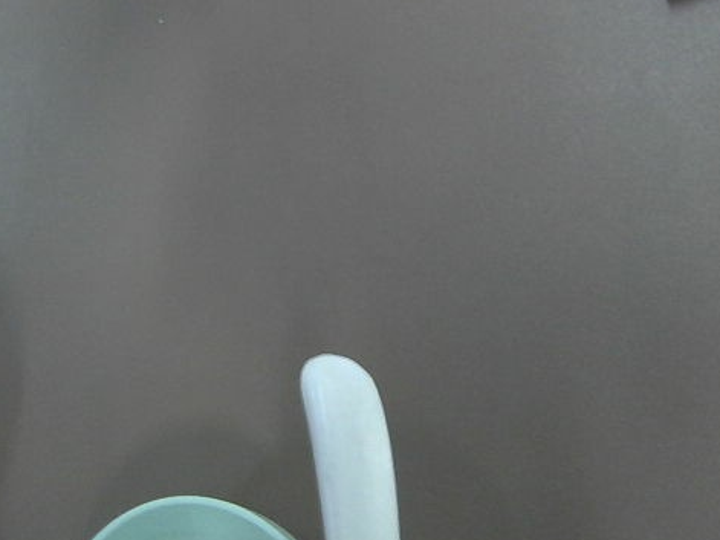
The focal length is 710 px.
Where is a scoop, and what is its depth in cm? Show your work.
Pixel: (344, 412)
Opposite edges: (318, 483), (394, 472)
Size in pixels = √((394 - 318)² + (483 - 472)²) = 77 px
Physical size ≈ 1.5 cm
Distance = focal length × physical size / size in pixels = 710 × 1.5 / 77 = 13.8 cm
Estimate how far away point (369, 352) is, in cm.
34.5
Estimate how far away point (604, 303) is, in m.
0.318
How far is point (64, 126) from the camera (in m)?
0.441
